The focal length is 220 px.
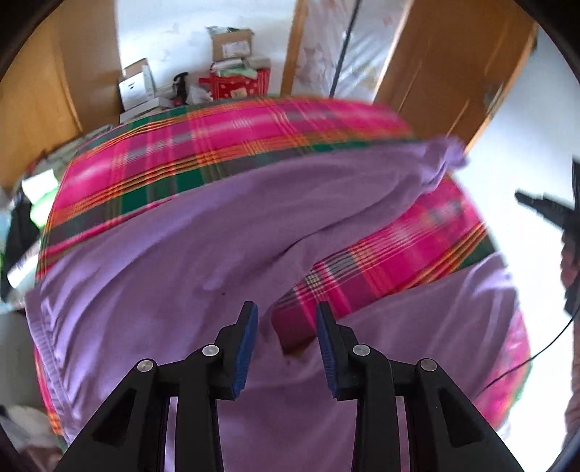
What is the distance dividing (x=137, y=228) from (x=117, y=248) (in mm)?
32

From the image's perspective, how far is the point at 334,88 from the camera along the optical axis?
4.630 ft

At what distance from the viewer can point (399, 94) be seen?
117.3cm

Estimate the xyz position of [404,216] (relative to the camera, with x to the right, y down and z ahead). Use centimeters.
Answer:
(16.4, -4.6, 28.4)

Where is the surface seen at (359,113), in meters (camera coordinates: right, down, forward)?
(0.162, -0.311, 0.424)

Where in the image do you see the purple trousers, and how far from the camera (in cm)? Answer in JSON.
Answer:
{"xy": [181, 254], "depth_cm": 19.3}

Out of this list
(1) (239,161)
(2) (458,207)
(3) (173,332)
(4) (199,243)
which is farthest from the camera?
(2) (458,207)

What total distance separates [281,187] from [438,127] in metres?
1.220

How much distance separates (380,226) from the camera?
262 mm

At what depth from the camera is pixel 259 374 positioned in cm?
15.5

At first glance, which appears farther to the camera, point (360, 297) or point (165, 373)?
point (360, 297)

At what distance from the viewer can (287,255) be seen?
21.4 centimetres

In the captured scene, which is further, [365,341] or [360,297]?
[360,297]

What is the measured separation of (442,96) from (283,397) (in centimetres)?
144.1

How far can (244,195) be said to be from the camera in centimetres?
23.2

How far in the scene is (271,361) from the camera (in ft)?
0.525

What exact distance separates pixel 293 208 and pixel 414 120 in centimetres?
141.8

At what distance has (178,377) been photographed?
2.60 inches

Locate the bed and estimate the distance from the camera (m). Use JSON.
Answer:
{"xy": [225, 134], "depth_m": 0.309}
